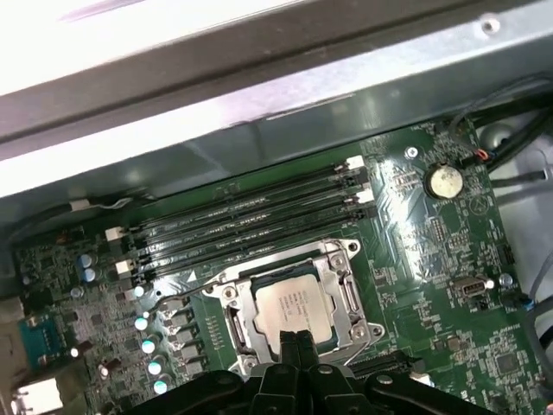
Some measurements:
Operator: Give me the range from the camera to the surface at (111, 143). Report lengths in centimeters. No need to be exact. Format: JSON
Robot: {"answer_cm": 7}
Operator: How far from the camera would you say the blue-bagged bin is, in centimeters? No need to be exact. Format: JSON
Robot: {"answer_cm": null}
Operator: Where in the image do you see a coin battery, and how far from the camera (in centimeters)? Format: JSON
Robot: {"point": [445, 180], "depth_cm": 21}
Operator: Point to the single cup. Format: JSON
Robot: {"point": null}
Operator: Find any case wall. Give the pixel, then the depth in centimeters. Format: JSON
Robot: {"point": [259, 96], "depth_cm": 7}
